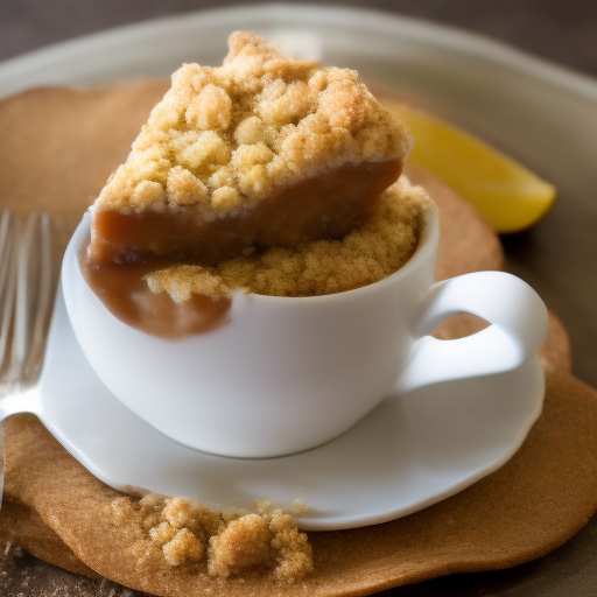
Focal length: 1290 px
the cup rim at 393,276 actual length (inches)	3.4
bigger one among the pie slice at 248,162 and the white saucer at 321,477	white saucer
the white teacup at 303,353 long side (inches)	4.1
